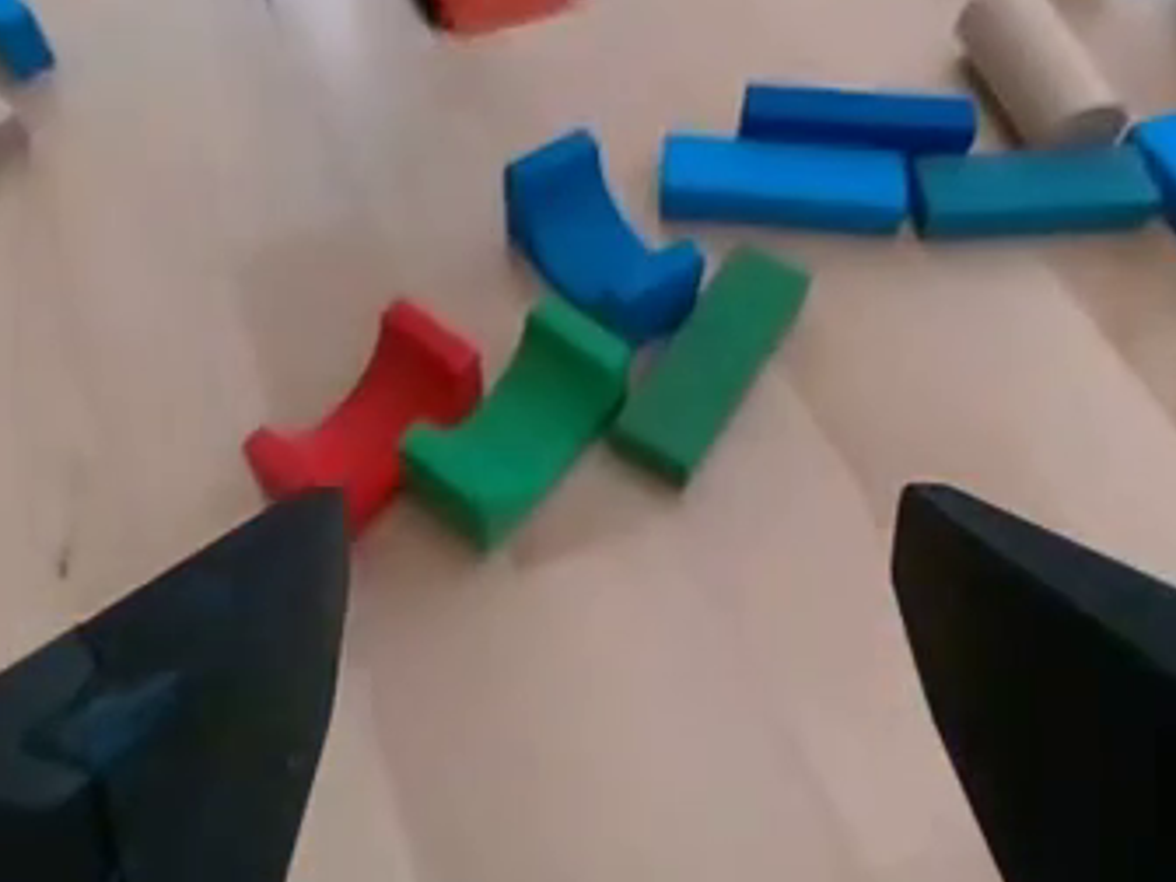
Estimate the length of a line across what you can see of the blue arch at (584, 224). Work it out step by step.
Physical span ≈ 6.7 cm
Opposite edges: (522, 158), (677, 324)
Span in the image = sqrt((677 - 522)^2 + (324 - 158)^2) = 227 px
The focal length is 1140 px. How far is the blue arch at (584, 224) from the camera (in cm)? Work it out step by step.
Distance = focal length * physical span / span in the image = 1140 * 6.7 / 227 = 33.6 cm
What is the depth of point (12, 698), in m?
0.066
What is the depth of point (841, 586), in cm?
29.4
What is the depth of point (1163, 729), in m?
0.066
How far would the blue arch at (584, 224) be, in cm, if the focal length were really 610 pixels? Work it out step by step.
Distance = focal length * physical span / span in the image = 610 * 6.7 / 227 = 18.0 cm
